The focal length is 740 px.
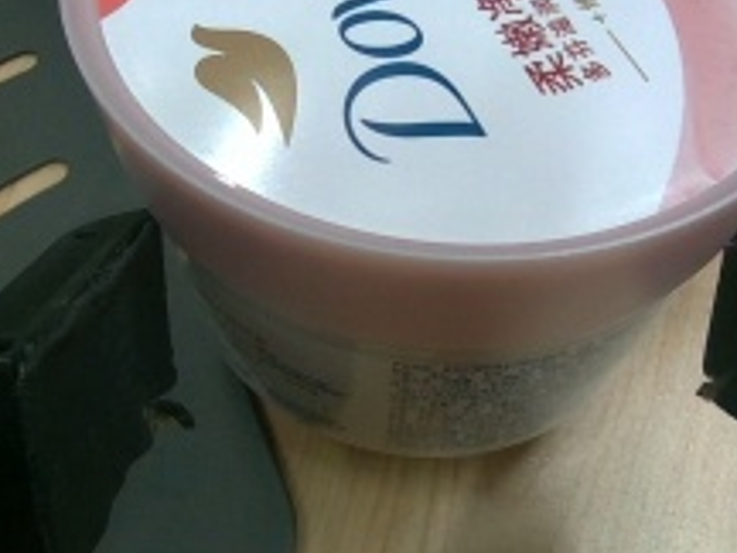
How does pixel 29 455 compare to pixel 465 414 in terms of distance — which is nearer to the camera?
pixel 29 455

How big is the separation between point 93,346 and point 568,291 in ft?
0.158

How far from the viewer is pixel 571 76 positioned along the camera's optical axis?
2.80 inches

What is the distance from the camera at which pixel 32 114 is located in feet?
0.611

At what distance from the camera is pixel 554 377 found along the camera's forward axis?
0.297 feet

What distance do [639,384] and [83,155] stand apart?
0.138 meters

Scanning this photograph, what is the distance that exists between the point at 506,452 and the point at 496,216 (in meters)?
0.091

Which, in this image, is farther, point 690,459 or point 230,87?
point 690,459

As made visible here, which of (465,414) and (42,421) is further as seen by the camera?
(465,414)

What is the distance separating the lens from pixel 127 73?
72 millimetres

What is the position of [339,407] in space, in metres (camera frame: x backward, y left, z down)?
(-0.100, 0.004, 0.017)

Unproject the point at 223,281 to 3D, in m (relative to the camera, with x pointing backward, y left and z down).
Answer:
(-0.082, 0.016, 0.000)

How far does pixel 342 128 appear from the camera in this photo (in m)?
0.069

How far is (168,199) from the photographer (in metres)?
0.074

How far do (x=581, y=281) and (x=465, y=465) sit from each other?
8.5 centimetres

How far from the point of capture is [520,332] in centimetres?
7.5

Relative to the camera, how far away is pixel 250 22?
7.5cm

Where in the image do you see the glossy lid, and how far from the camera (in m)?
[452,29], 0.074 m
